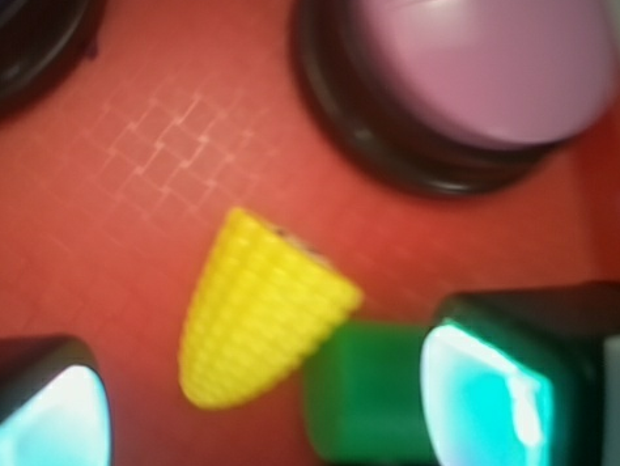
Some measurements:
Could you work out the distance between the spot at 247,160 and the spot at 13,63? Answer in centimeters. 6
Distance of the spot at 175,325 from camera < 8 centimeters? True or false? false
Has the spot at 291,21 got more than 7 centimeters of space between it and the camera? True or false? true
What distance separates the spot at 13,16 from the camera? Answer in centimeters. 9
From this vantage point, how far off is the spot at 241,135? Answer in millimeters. 121
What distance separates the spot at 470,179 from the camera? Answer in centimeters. 12
